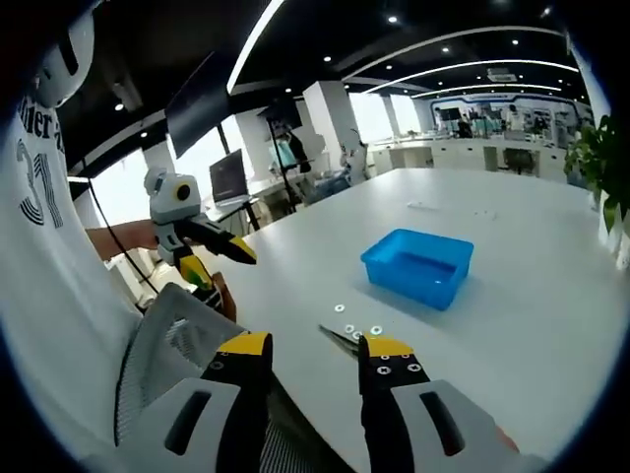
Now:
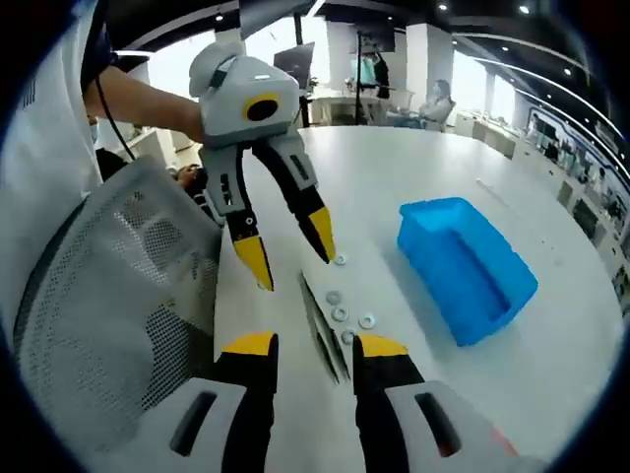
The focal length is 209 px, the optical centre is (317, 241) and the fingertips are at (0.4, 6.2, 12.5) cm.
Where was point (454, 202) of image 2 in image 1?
[394, 234]
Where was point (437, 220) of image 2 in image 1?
[389, 252]
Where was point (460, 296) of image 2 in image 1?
[425, 285]
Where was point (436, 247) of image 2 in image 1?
[396, 269]
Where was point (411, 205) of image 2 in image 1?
[367, 252]
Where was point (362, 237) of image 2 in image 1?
[345, 289]
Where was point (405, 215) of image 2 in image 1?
[365, 261]
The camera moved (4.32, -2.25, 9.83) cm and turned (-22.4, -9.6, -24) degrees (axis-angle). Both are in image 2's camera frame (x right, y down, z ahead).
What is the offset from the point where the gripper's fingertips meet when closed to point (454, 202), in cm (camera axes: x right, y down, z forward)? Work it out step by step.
Match in image 1: (394, 234)
Lens distortion: too large to triangulate
Depth by eye: about 23.7 cm
Right of the camera: about 18.7 cm
Down from the camera: about -5.3 cm
Offset = (right, down, depth) - fingertips = (18.7, -5.3, 23.7) - (0.4, 6.2, 12.5) = (18.3, -11.5, 11.2) cm
Between the fingers? no
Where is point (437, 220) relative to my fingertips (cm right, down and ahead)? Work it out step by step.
Match in image 1: (389, 252)
Lens distortion: too large to triangulate
Depth by eye: about 24.6 cm
Right of the camera: about 16.2 cm
Down from the camera: about -2.8 cm
Offset = (right, down, depth) - fingertips = (16.2, -2.8, 24.6) - (0.4, 6.2, 12.5) = (15.8, -9.0, 12.1) cm
Between the fingers? no
